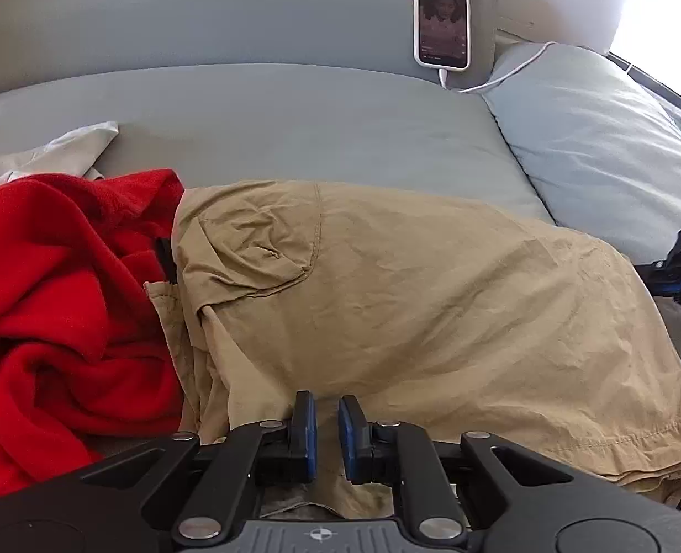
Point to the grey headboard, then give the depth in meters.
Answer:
(208, 9), 0.480 meters

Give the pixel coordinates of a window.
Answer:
(677, 4)

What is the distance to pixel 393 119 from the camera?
1.413 feet

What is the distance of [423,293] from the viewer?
0.158m

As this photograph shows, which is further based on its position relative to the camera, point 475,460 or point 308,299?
point 308,299

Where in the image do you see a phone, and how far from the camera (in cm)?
(441,19), 51.0 cm

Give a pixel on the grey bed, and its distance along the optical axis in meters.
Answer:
[295,132], 0.376 meters

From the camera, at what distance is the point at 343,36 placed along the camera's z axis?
0.522 metres

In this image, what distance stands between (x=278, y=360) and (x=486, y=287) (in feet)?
0.295

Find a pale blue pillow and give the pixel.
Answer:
(606, 143)

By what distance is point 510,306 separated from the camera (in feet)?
0.537

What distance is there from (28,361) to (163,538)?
85mm

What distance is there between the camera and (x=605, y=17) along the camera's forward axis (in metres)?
0.622

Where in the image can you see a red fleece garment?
(14,320)

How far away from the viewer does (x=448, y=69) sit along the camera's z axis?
54.0 centimetres

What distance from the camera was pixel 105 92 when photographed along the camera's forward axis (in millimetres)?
414

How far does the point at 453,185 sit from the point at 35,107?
1.665 feet

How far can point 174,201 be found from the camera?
239 mm

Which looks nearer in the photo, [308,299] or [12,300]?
[12,300]

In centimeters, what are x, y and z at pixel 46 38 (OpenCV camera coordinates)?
(-45.8, -39.6, 44.5)

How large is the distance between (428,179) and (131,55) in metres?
0.475

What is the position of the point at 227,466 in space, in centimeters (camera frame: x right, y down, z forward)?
(-2.3, 3.9, 7.5)
